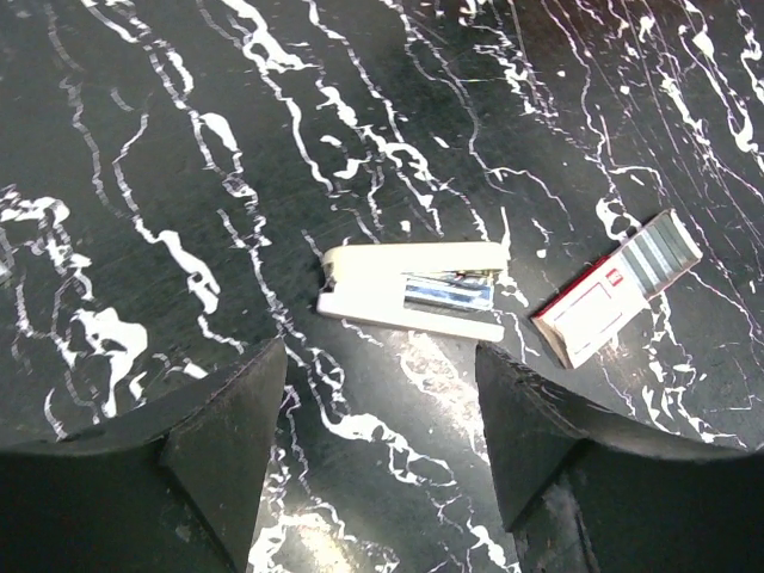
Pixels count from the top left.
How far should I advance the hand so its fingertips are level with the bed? This image doesn't seem to have a bed in it.
In gripper-forward terms, how far away is the red-and-white box from the tips? 103 mm
Give a pixel on a stapler, and its distance along the optical axis in mm. (412, 290), 258 mm
